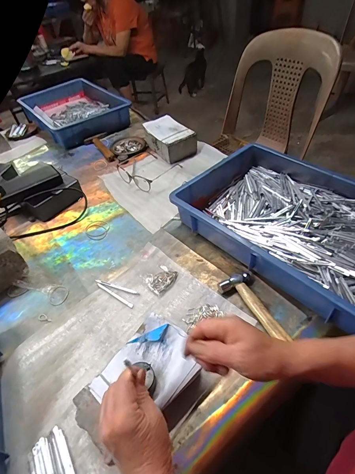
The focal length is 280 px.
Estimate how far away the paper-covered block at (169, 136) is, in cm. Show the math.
Edge pixels: (149, 147), (192, 130)
Actual size ≈ 14.0 cm
Apparent size = √((192 - 149)² + (147 - 130)²) = 46 px
Depth = focal length × actual size / apparent size = 280 × 14.0 / 46 = 85.2 cm
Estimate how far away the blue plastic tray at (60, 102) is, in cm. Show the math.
Edge pixels: (40, 128), (126, 99)
Actual size ≈ 33.9 cm
Apparent size = √((126 - 40)² + (128 - 99)²) = 91 px
Depth = focal length × actual size / apparent size = 280 × 33.9 / 91 = 104.3 cm
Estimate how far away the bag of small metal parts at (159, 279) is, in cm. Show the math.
Edge pixels: (151, 291), (176, 271)
Actual size ≈ 6.1 cm
Apparent size = √((176 - 151)² + (291 - 271)²) = 32 px
Depth = focal length × actual size / apparent size = 280 × 6.1 / 32 = 53.4 cm
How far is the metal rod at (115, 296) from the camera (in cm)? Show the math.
Edge pixels: (96, 284), (133, 307)
Actual size ≈ 8.0 cm
Apparent size = √((133 - 96)² + (307 - 284)²) = 44 px
Depth = focal length × actual size / apparent size = 280 × 8.0 / 44 = 50.9 cm
